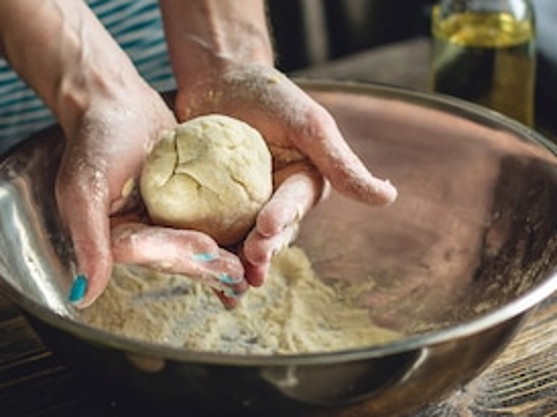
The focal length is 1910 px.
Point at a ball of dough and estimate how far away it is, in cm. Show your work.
Pixel: (208, 177)
Edges: (141, 190), (271, 165)
Size in the image = sqrt((271 - 141)^2 + (190 - 165)^2) = 132 px
Physical size: about 7.4 cm
Distance from the camera = focal length * physical size / size in the image = 1910 * 7.4 / 132 = 107.1 cm
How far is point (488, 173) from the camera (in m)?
1.118
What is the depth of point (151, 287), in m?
1.096
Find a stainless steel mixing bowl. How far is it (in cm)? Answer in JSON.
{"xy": [409, 247], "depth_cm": 114.3}
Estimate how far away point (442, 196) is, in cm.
114.0
